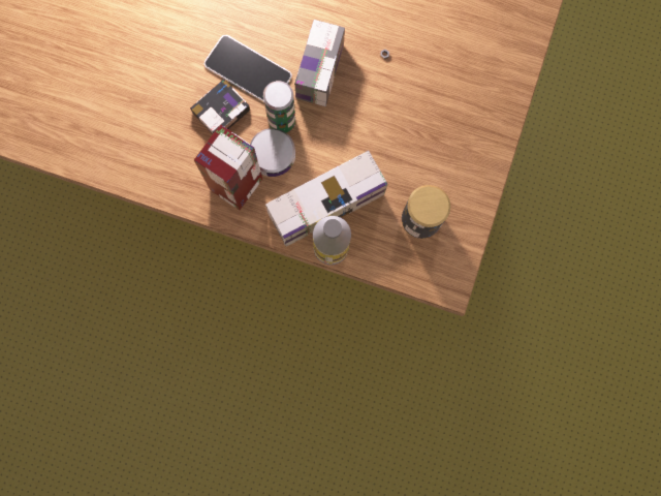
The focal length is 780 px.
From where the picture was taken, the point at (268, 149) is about 143 cm away.
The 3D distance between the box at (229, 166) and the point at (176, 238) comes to 100 cm.
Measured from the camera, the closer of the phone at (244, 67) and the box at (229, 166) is the box.
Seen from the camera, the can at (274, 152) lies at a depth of 143 cm.
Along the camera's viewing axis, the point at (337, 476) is 211 cm out.
